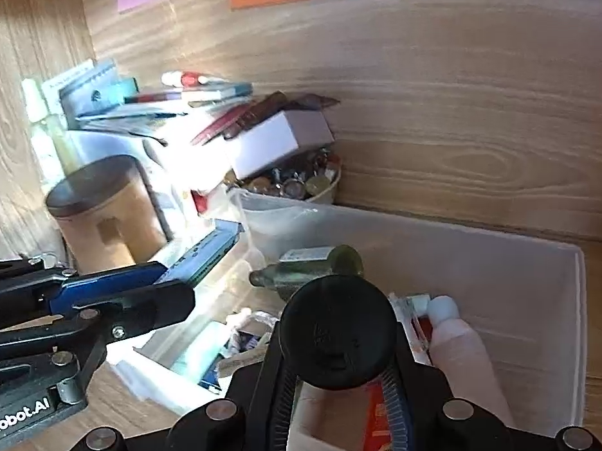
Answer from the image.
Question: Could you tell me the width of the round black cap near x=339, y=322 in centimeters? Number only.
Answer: 2.8

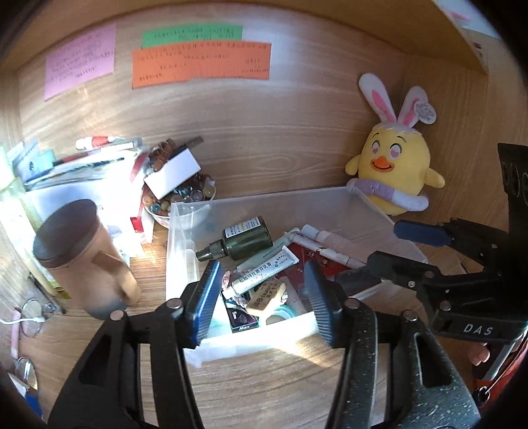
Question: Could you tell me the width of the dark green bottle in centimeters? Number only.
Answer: 3.9

